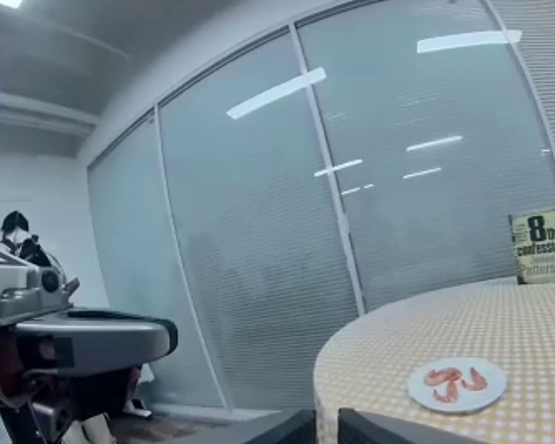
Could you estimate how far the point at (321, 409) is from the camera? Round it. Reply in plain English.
That's 1 foot.
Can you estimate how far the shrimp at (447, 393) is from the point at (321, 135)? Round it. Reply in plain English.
roughly 4 feet
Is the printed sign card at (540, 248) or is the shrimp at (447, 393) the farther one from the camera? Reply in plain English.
Probably the printed sign card.
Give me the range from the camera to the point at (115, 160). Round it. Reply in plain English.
7 feet, roughly.
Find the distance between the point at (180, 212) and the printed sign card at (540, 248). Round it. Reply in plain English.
approx 6 feet
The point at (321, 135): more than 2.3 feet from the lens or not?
yes
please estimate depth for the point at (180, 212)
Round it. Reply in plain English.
About 6 feet from the camera.
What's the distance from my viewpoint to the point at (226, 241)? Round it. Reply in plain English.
I'd say 5 feet.
